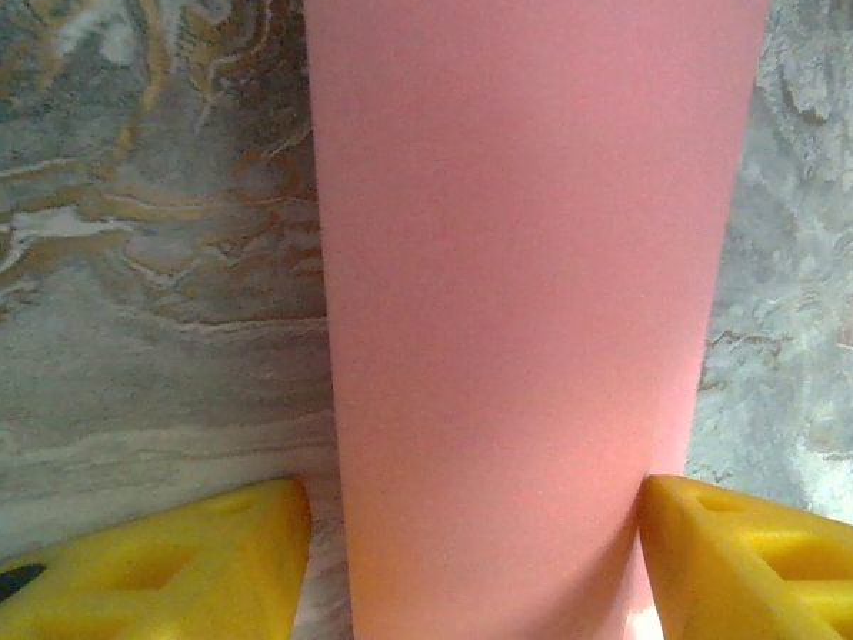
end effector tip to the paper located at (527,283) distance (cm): 4.4
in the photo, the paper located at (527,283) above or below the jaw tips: above
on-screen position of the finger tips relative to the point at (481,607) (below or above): above
